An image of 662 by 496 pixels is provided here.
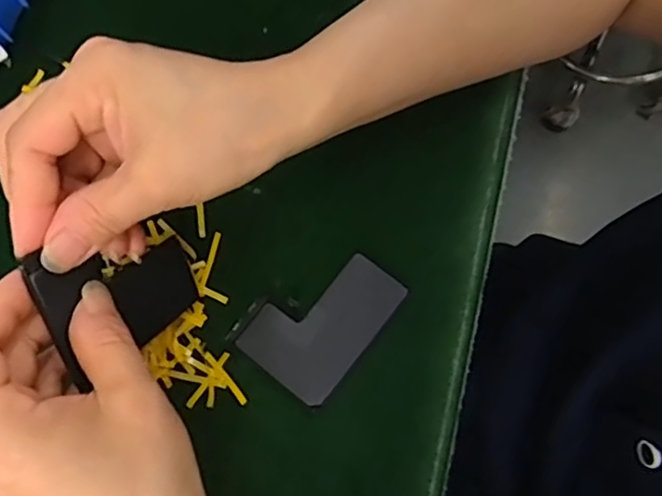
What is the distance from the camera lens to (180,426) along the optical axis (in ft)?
0.740

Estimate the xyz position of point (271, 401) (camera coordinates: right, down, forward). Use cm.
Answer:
(-2.9, 7.6, 30.6)

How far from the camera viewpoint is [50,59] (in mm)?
350

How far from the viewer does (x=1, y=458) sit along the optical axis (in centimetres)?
19.3

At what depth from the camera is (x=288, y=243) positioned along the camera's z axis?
322mm

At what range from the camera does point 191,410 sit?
30.8cm

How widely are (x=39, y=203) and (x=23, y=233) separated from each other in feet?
0.041

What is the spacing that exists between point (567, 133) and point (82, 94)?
3.226 ft

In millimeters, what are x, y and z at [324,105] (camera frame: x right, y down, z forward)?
(-3, -56, 243)

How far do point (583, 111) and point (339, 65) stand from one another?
2.991 ft

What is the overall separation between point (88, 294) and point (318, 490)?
14.2cm

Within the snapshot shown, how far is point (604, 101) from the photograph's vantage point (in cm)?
102.5

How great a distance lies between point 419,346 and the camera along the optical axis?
0.309 metres

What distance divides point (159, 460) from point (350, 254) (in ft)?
0.472

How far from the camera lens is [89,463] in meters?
0.200

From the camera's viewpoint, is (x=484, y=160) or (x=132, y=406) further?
(x=484, y=160)

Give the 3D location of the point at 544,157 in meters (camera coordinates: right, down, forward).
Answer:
(0.364, -0.155, 1.056)

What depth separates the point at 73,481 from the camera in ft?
0.646

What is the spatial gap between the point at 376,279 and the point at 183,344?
0.103 meters

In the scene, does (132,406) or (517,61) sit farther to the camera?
(517,61)

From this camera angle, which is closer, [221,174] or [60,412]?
[60,412]

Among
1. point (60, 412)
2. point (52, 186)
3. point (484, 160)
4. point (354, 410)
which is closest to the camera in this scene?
point (60, 412)

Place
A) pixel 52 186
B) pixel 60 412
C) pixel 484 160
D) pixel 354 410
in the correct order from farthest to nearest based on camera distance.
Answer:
pixel 484 160 > pixel 354 410 > pixel 52 186 > pixel 60 412
